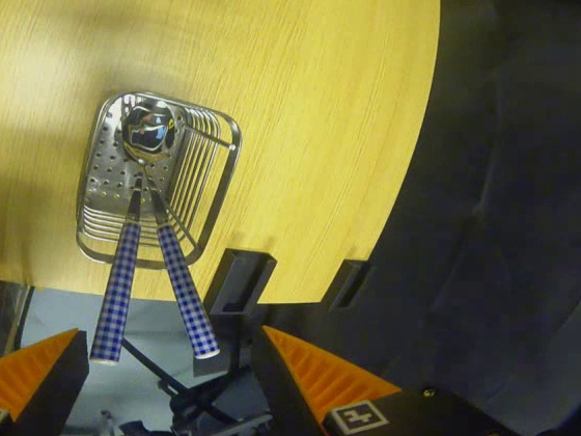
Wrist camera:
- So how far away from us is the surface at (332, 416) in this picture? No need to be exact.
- about 8 centimeters
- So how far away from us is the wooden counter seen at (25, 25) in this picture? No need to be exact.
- about 14 centimeters
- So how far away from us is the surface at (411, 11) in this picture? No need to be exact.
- about 33 centimeters
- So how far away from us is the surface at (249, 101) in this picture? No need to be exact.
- about 27 centimeters
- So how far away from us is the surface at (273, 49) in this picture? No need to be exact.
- about 26 centimeters
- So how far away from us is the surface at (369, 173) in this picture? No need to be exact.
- about 38 centimeters
